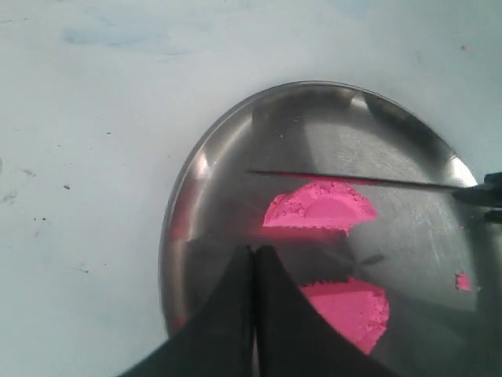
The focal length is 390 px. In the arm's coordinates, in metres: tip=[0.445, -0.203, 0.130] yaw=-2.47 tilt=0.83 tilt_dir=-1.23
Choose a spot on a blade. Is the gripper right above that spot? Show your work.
Blade: at (366, 181)
Going straight down, the gripper lands at: (187, 304)
Offset right in the image ≈ 0.125 m
Offset up in the image ≈ 0.088 m
Image right, in the arm's axes = (cos(yaw), sin(yaw)) = (cos(-2.47), sin(-2.47)) = (-0.783, -0.622)
Image up, in the arm's axes = (-sin(yaw), cos(yaw)) = (0.622, -0.783)
Move = offset right × image right + offset up × image up = 0.125 × (-0.783, -0.622) + 0.088 × (0.622, -0.783) = (-0.043, -0.147) m
Goal = tip + move = (0.445, -0.203) + (-0.043, -0.147) = (0.402, -0.350) m
Distance to move = √((-0.043)² + (-0.147)²) = 0.153 m
Lined up (within 0.02 m)? 0.153 ≥ 0.02, so no
